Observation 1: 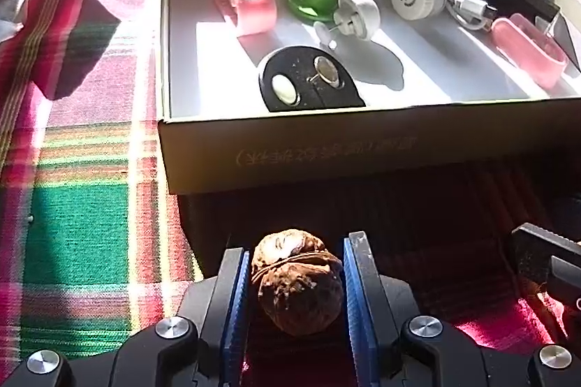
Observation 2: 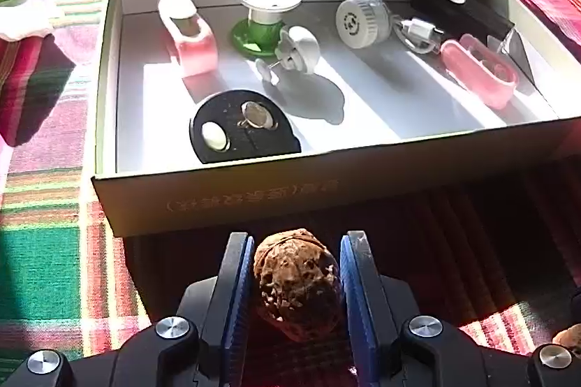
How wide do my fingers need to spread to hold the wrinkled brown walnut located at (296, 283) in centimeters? 2 cm
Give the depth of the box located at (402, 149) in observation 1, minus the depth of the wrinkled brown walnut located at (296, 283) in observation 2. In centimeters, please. 4 cm
